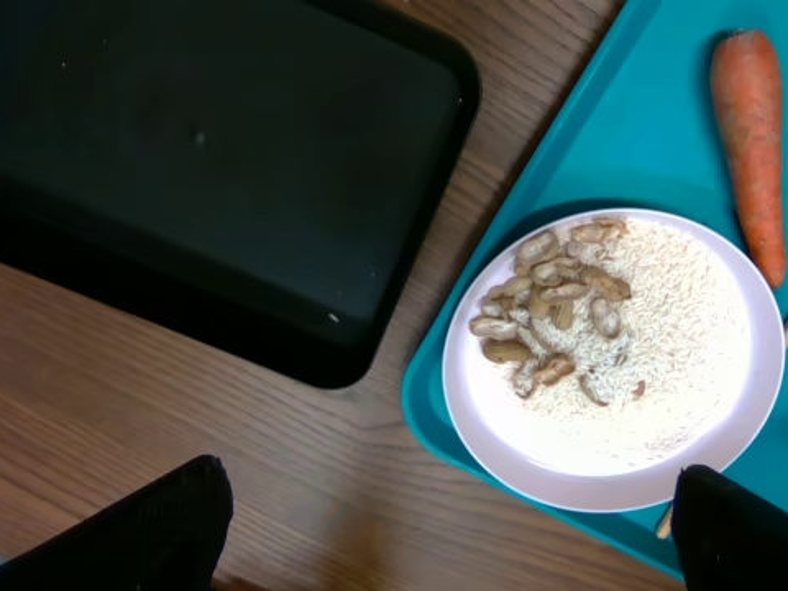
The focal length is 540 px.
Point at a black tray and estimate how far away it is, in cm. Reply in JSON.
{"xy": [197, 164], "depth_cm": 28.7}
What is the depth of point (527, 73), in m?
0.267
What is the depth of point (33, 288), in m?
0.318
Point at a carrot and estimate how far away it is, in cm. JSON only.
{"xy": [744, 71], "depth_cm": 23.7}
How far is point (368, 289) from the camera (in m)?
0.306
